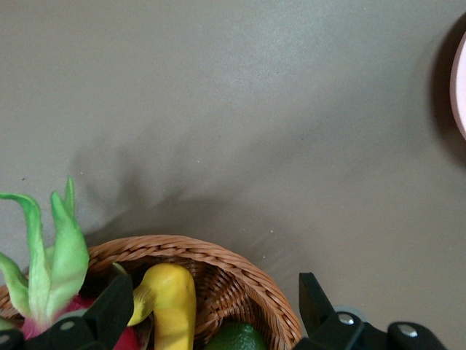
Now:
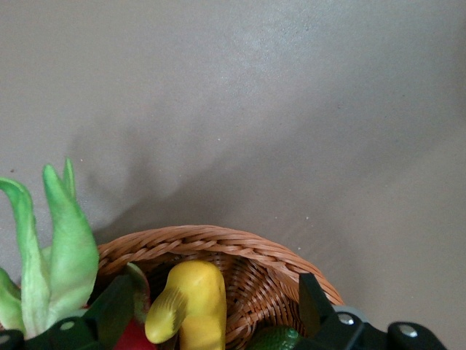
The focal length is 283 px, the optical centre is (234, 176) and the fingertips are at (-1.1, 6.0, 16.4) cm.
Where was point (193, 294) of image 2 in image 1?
[161, 290]
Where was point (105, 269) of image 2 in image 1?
[94, 266]
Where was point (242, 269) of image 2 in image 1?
[212, 272]
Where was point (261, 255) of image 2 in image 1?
[222, 262]
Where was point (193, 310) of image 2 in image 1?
[161, 303]
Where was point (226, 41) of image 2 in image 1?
[207, 79]
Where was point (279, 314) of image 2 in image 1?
[243, 312]
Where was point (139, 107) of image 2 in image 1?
[131, 131]
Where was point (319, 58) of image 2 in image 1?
[287, 97]
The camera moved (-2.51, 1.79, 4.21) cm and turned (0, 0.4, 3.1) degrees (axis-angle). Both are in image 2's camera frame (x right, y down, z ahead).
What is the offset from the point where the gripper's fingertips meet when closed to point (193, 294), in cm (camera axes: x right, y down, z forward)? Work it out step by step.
Same point in image 1: (161, 290)
Lens distortion: small
Corrected for the turn = (161, 290) rotated by (0, -0.4, -3.1) degrees = (165, 294)
Disparity in x = 165 - 193 = -28 px
Pixels from centre = 165 - 234 = -69 px
Depth = (focal length * move right - pixels from centre * move ahead) / disparity = (283 * (-2.51) - (-69) * 4.21) / (-28) = (-710.33 - (-290.49)) / (-28) = -419.84 / (-28) = 15.0 cm
Right of the camera = (x - centre x) * depth / focal length = (193 - 234) * 15.0 / 283 = -2.2 cm
Down from the camera = (y - centre y) * depth / focal length = (294 - 176) * 15.0 / 283 = 6.3 cm
From the fingertips = (right, down, depth) - fingertips = (-2.2, 6.3, 15.0) - (-1.1, 6.0, 16.4) = (-1.1, 0.3, -1.4) cm
Between the fingers? yes
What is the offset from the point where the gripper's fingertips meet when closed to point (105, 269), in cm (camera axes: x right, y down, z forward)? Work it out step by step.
Same point in image 1: (94, 266)
Lens distortion: small
Corrected for the turn = (94, 266) rotated by (0, -0.4, -3.1) degrees = (97, 274)
Disparity in x = 97 - 105 = -8 px, too small to triangulate
Depth: about 17.3 cm
Right of the camera: about -8.0 cm
Down from the camera: about 5.8 cm
From the fingertips = (right, down, depth) - fingertips = (-8.0, 5.8, 17.3) - (-1.1, 6.0, 16.4) = (-6.9, -0.2, 0.9) cm
Between the fingers? no
